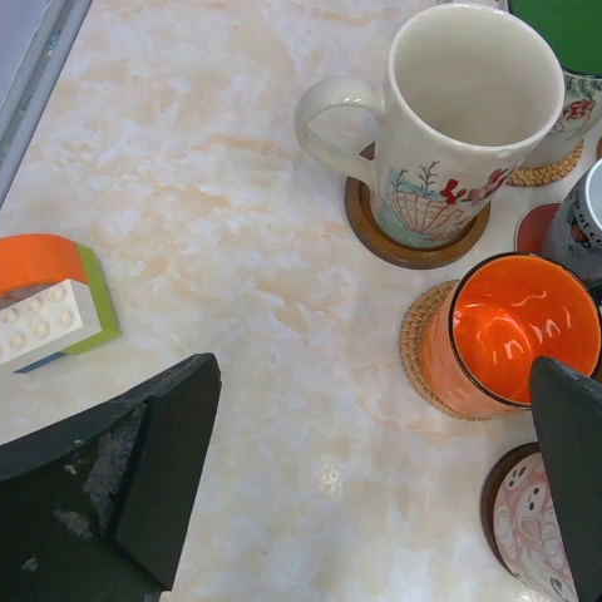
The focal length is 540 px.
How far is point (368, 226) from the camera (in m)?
0.391
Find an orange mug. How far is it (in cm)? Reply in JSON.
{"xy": [518, 314], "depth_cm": 36.1}
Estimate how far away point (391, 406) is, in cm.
36.2
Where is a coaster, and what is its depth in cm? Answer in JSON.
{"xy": [543, 178], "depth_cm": 42.6}
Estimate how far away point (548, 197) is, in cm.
42.8
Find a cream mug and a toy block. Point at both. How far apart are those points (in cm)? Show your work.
Cream mug: at (465, 103), depth ≈ 33.5 cm
Toy block: at (30, 331), depth ≈ 31.2 cm
Gap across the image ≈ 29.2 cm
Depth gap = 33.5 − 31.2 = 2.3 cm
Distance = √(gap across the image² + depth gap²) = √(29.2² + 2.3²) = 29.3 cm
